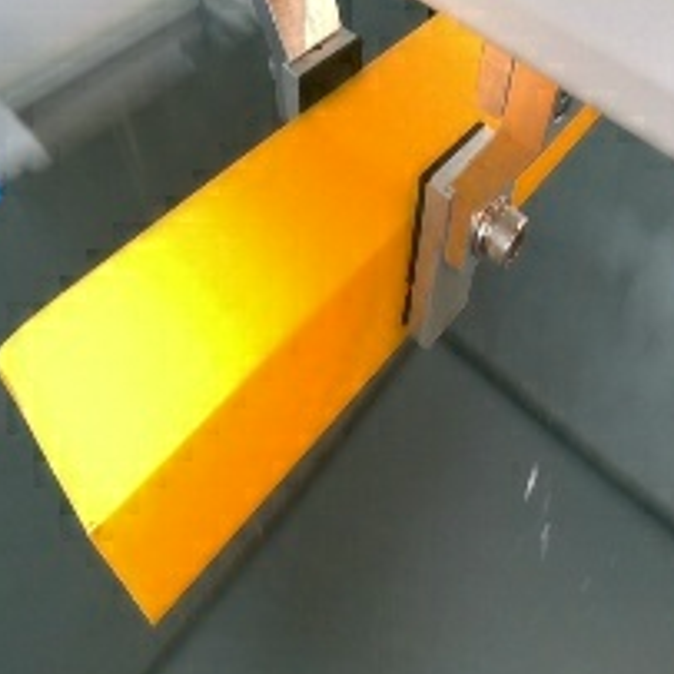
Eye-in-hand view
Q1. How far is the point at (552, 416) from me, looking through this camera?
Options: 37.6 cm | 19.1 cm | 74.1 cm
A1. 37.6 cm

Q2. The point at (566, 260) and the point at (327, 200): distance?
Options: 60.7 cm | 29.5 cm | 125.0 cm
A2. 29.5 cm

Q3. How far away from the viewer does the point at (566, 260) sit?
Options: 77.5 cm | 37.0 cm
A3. 37.0 cm

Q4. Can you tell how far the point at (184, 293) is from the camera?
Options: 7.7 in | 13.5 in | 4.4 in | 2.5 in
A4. 4.4 in

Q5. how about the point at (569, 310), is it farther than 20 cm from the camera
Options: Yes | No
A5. Yes

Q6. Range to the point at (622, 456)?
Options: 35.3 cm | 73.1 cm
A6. 35.3 cm

